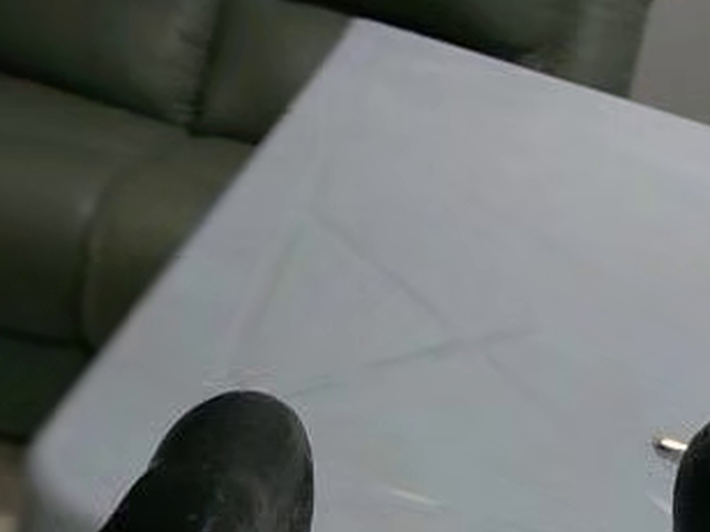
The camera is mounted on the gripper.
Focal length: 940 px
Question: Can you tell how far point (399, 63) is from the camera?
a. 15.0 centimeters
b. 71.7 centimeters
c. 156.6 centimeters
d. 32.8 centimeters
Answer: b.

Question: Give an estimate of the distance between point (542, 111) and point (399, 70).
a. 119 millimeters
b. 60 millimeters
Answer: a.

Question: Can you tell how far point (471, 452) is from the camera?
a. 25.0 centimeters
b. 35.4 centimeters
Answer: a.

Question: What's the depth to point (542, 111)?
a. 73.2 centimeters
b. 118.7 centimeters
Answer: a.

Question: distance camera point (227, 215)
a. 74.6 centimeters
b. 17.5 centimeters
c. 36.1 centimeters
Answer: c.

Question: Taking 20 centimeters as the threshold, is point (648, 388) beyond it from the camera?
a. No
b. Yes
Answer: b.

